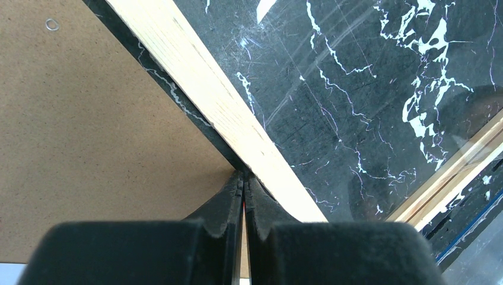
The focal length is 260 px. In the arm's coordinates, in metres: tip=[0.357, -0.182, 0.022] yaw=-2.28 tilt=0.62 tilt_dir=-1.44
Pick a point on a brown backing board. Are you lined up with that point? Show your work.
Brown backing board: pixel (109, 157)
Going straight down, the gripper lands at: (242, 175)
Gap right in the picture ≈ -0.065 m
Gap up in the picture ≈ 0.028 m
Picture right, in the arm's axes = (cos(yaw), sin(yaw)) = (cos(-2.28), sin(-2.28)) = (-0.651, -0.759)
Picture up, in the arm's axes = (-sin(yaw), cos(yaw)) = (0.759, -0.651)
Move = gap right × picture right + gap up × picture up = -0.065 × (-0.651, -0.759) + 0.028 × (0.759, -0.651) = (0.064, 0.031) m
New position = tip + move = (0.357, -0.182) + (0.064, 0.031) = (0.421, -0.151) m
Length of the move = √(0.064² + 0.031²) = 0.071 m
Lined up (within 0.02 m)? 0.071 ≥ 0.02, so no
